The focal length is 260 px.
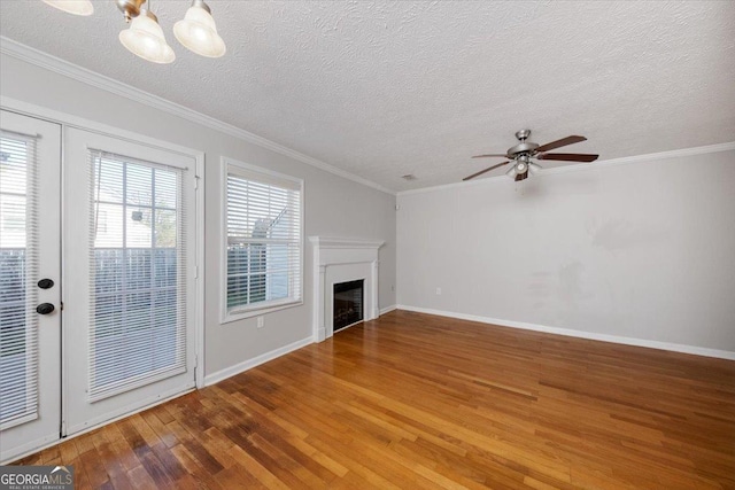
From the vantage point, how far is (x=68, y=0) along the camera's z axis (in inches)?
34.0

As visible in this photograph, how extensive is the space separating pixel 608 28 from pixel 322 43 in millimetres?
1614

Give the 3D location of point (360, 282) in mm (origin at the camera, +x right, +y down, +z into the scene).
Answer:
(-135, 684, 4680)

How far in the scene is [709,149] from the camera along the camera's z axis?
3.10 m

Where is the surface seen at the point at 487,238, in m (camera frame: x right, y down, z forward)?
(2.13, -0.12, 4.61)

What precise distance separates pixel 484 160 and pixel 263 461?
13.0ft

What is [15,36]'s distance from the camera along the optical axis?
60.6 inches

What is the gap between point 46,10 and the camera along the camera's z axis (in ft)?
4.50

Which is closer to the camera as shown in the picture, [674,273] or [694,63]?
[694,63]

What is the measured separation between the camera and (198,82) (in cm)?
195

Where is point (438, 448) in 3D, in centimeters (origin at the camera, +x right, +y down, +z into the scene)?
(48, 137, 175)

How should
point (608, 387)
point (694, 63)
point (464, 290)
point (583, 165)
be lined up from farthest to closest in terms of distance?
point (464, 290) → point (583, 165) → point (608, 387) → point (694, 63)

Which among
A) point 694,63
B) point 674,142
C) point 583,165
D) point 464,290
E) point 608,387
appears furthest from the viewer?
point 464,290

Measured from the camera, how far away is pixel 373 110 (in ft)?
7.63

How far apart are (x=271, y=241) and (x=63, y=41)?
2077 millimetres

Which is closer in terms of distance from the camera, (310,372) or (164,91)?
(164,91)

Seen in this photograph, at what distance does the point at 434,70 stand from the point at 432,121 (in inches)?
29.3

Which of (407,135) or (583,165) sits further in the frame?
(583,165)

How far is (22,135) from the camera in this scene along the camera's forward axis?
1651mm

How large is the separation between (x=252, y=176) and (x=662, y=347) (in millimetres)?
5572

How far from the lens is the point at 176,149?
7.61ft

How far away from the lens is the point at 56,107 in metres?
1.77

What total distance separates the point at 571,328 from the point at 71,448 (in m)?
5.49
